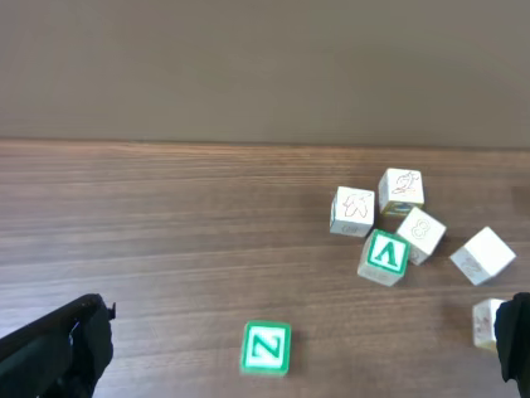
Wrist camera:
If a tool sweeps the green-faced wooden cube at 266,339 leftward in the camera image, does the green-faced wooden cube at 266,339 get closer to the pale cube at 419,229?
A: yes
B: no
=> B: no
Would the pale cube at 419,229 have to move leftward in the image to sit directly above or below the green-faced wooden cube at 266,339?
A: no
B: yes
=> B: yes
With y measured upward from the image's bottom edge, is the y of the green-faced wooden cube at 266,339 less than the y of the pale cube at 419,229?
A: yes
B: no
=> A: yes
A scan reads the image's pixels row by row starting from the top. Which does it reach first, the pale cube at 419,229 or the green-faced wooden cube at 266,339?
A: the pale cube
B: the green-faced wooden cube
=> A: the pale cube
